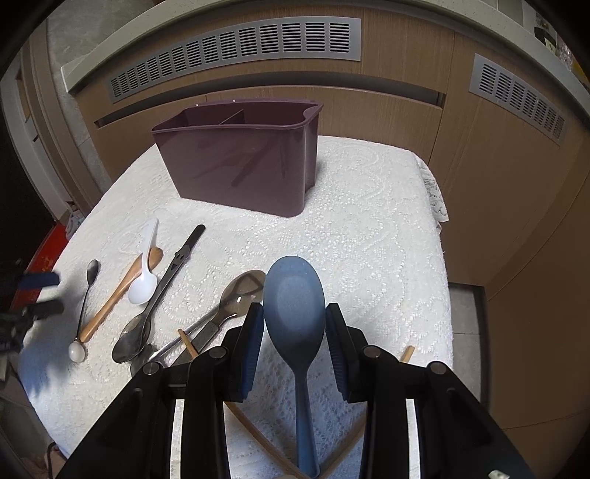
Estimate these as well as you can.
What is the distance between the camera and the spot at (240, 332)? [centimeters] 9.0
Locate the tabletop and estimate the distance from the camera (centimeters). (368, 228), 23.0cm
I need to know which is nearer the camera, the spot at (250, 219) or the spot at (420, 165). spot at (250, 219)
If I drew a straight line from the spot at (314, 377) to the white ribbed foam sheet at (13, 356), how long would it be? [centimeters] can't see any white ribbed foam sheet
